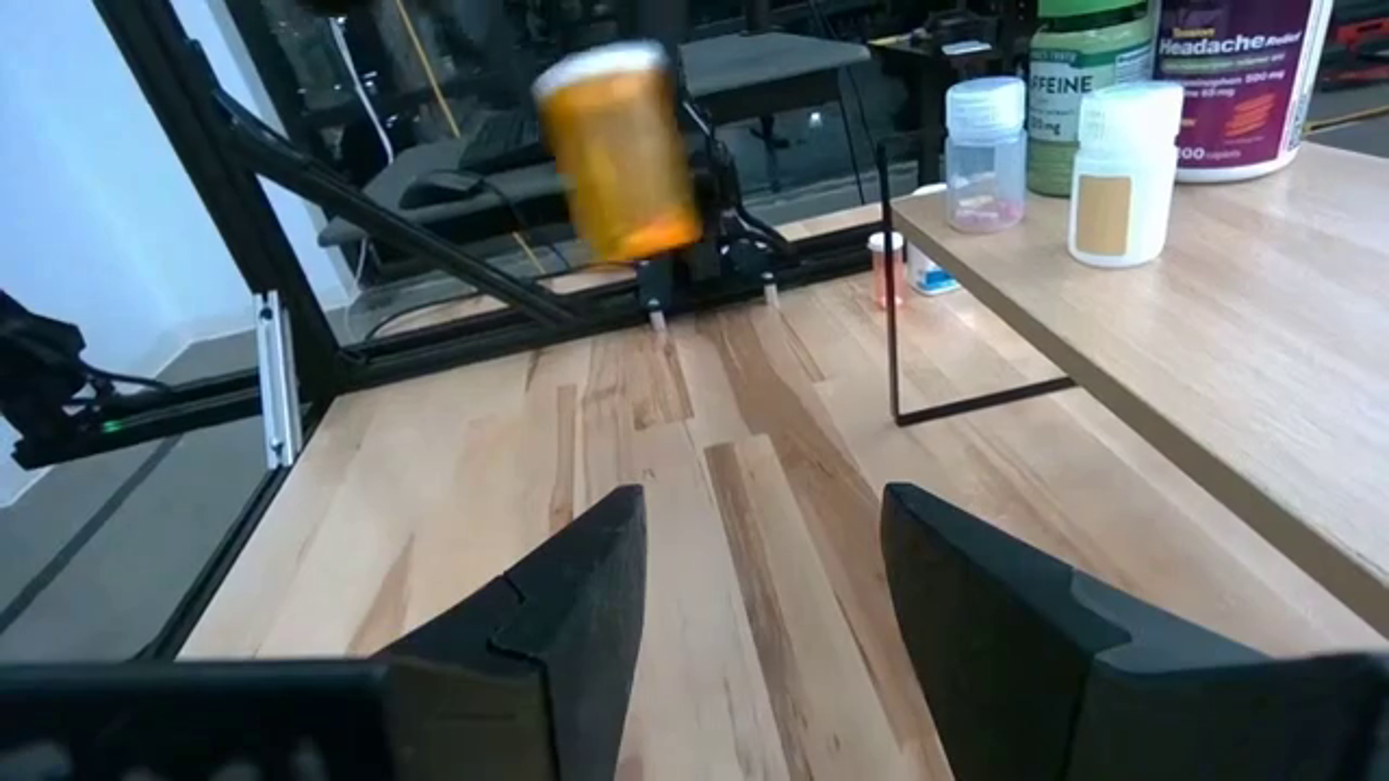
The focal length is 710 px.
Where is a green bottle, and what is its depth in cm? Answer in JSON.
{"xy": [1092, 42], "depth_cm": 29.2}
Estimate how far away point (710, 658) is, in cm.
33.2
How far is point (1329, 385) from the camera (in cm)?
19.1
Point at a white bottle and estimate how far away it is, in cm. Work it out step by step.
Location: (1131, 111)
Edge pixels: (1115, 265), (1133, 84)
Size in pixels = sqrt((1133 - 1115)**2 + (265 - 84)**2) = 182 px
Real size ~ 6.5 cm
Distance = focal length * real size / size in pixels = 710 * 6.5 / 182 = 25.4 cm
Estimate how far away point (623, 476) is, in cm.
46.9
